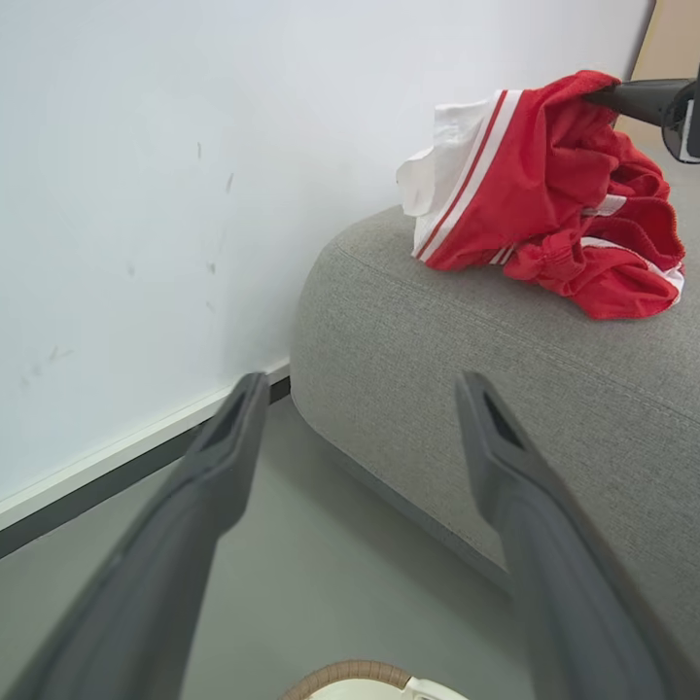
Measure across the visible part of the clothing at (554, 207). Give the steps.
Physical size ≈ 20.8 cm
Opposite edges: (414, 241), (665, 182)
Size in the image = √((665 − 414)² + (241 − 182)²) = 258 px
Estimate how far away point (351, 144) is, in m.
0.619
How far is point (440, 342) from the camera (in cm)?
40.8
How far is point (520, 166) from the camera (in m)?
0.335
